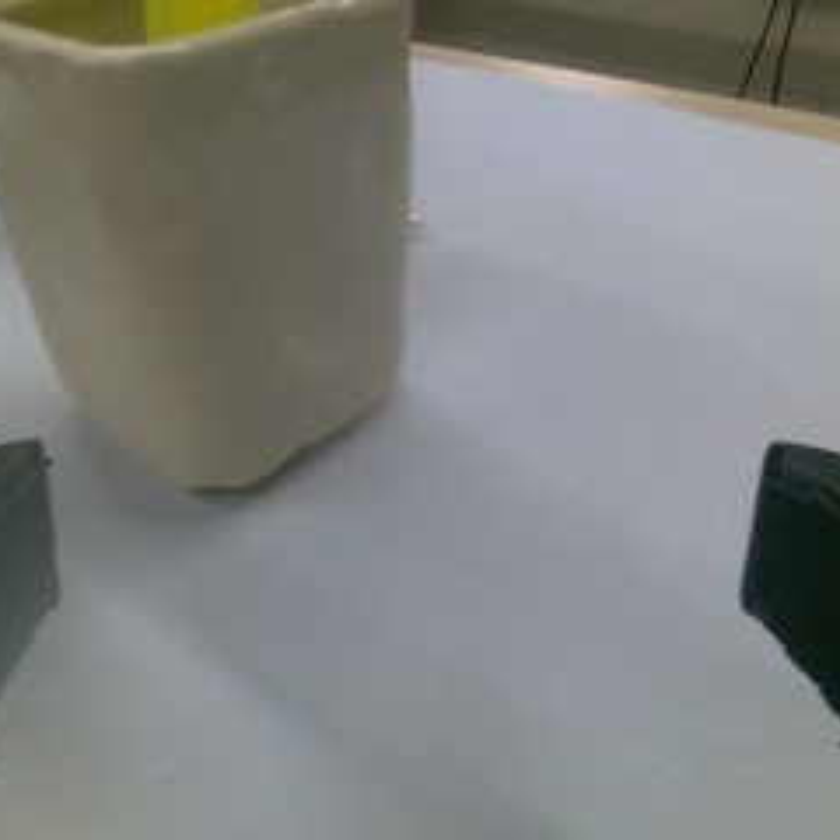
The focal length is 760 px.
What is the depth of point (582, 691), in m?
0.151
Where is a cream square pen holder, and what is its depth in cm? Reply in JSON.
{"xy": [197, 159], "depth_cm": 13.3}
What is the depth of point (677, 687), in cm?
15.0
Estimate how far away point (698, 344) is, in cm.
23.6
